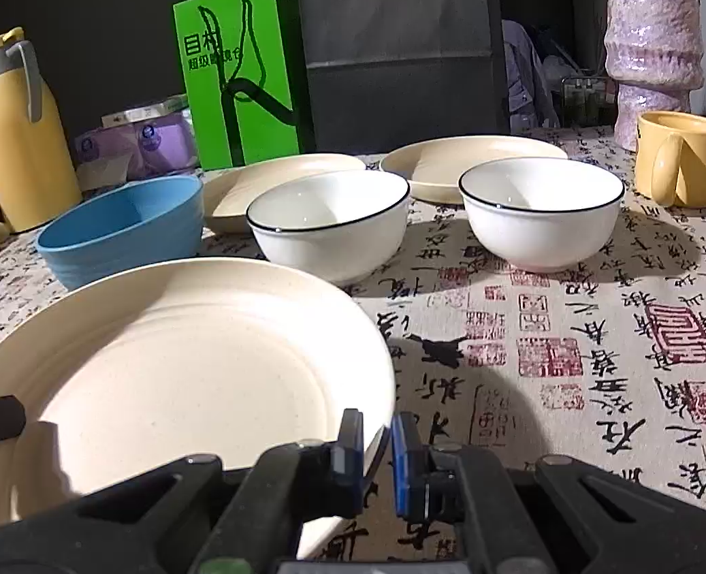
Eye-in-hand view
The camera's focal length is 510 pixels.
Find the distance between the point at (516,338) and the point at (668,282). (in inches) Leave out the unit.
5.2
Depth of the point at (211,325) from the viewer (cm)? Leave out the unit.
22.7
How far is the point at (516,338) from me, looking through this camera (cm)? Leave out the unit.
27.7
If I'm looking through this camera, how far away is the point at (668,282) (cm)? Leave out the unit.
30.1
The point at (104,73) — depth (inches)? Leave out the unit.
113.3
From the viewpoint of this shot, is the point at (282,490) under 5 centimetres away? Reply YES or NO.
NO
